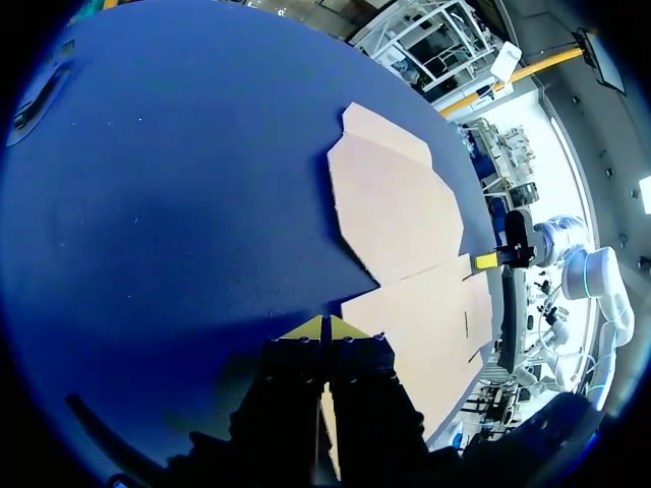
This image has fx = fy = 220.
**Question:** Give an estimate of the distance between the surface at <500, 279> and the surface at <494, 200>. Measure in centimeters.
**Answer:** 389.7 cm.

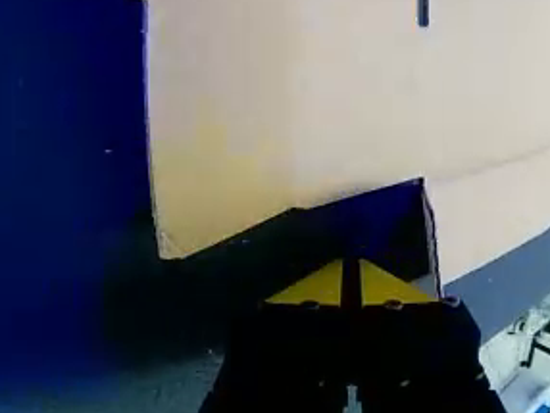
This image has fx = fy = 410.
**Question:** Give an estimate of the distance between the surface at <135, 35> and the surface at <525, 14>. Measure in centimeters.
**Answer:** 13.7 cm.

